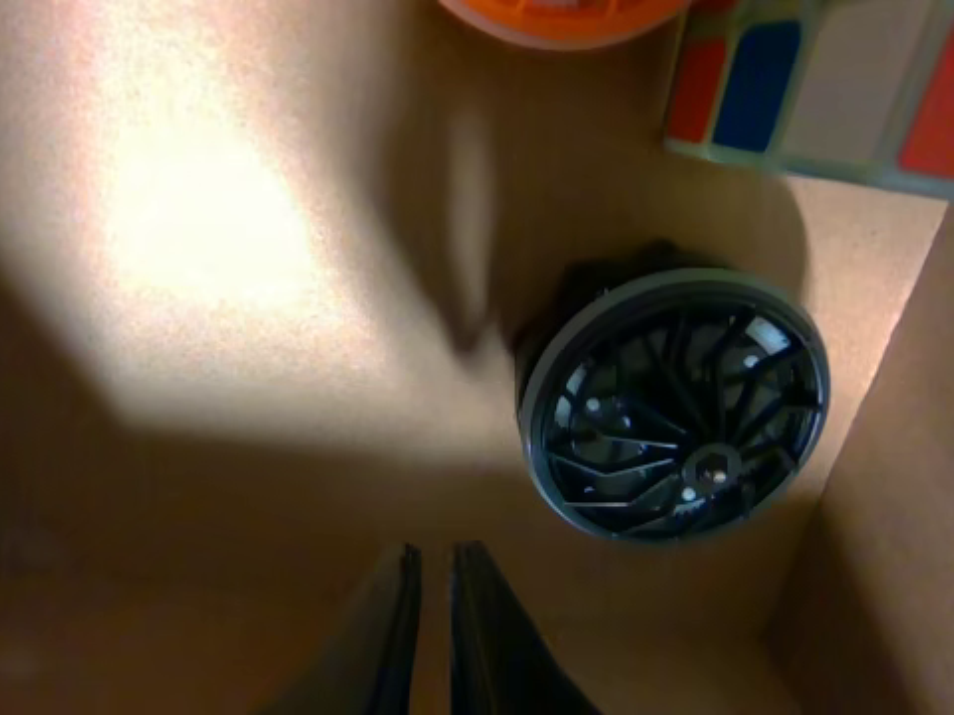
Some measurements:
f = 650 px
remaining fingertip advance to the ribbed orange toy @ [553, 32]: 2.3 centimetres
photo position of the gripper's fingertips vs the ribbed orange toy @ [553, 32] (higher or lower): lower
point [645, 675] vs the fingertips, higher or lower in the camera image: lower
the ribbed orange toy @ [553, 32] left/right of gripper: right
